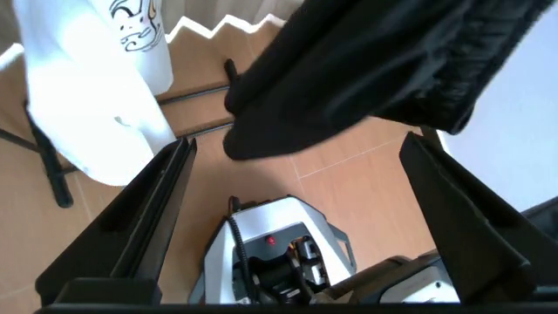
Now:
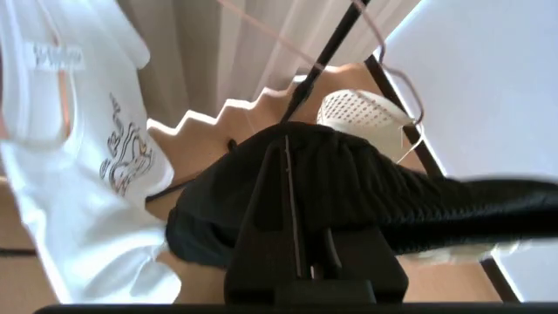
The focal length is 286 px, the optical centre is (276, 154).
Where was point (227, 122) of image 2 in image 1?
[225, 41]
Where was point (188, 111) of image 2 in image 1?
[183, 17]
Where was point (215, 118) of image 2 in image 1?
[212, 32]
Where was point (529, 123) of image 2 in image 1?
[529, 75]
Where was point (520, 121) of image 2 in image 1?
[520, 73]
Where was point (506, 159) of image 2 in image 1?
[496, 111]
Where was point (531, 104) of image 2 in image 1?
[536, 54]
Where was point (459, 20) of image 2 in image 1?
out of view
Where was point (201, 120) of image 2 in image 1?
[196, 32]
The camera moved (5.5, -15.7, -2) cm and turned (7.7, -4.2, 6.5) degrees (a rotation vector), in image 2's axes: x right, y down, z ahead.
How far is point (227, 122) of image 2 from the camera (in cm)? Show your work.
Same point in image 1: (225, 41)
Lens distortion: small
Without the rotation = (225, 41) rotated by (-7.7, 4.2, -6.5) degrees = (238, 89)
Disparity in y = 89 - 122 = -33 px
Pixels from centre = 89 - 154 = -65 px
Depth = (focal length * move down - pixels from centre * move ahead) / disparity = (286 * (-15.7) - (-65) * (-2)) / (-33) = (-4490.2 - 130) / (-33) = -4620.2 / (-33) = 140.0 cm
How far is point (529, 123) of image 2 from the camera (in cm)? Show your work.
Same point in image 1: (529, 75)
Lens distortion: small
Without the rotation = (529, 75) rotated by (-7.7, 4.2, -6.5) degrees = (550, 81)
Disparity in y = 81 - 123 = -42 px
Pixels from centre = 81 - 154 = -73 px
Depth = (focal length * move down - pixels from centre * move ahead) / disparity = (286 * (-15.7) - (-73) * (-2)) / (-42) = (-4490.2 - 146) / (-42) = -4636.2 / (-42) = 110.4 cm
